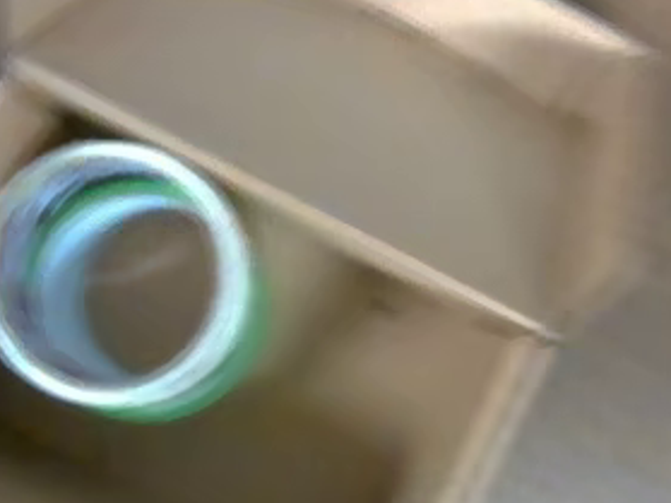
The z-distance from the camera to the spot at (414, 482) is 31.6 centimetres.
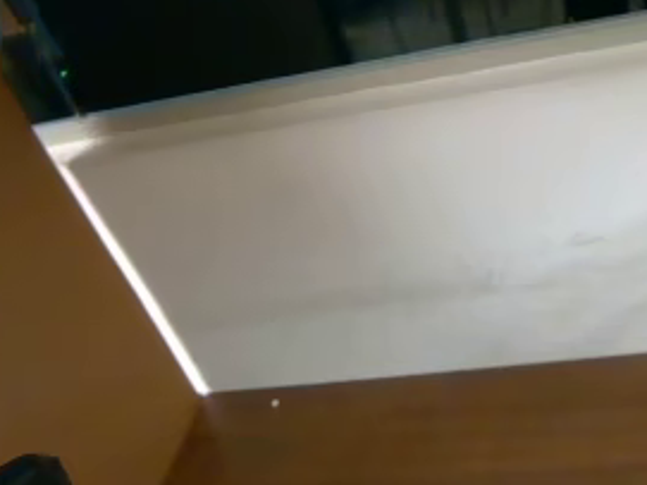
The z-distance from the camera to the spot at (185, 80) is 90.1 centimetres.
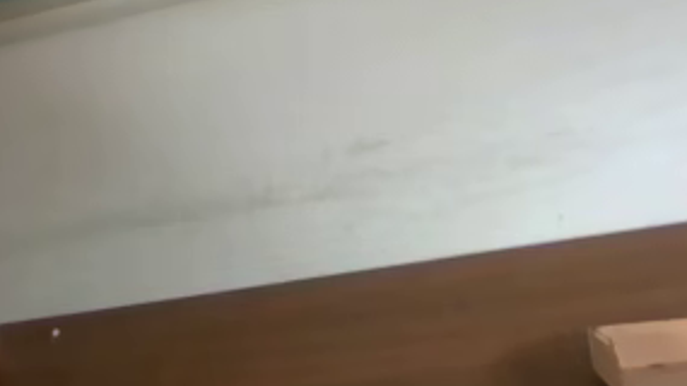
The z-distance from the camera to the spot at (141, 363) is 85.3 centimetres.
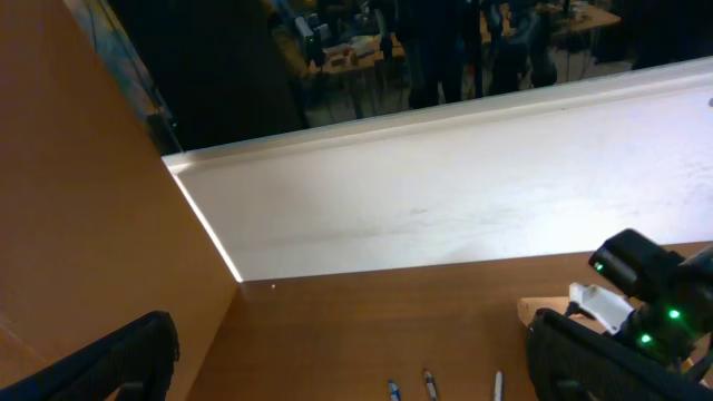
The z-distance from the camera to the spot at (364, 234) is 87.0 centimetres.
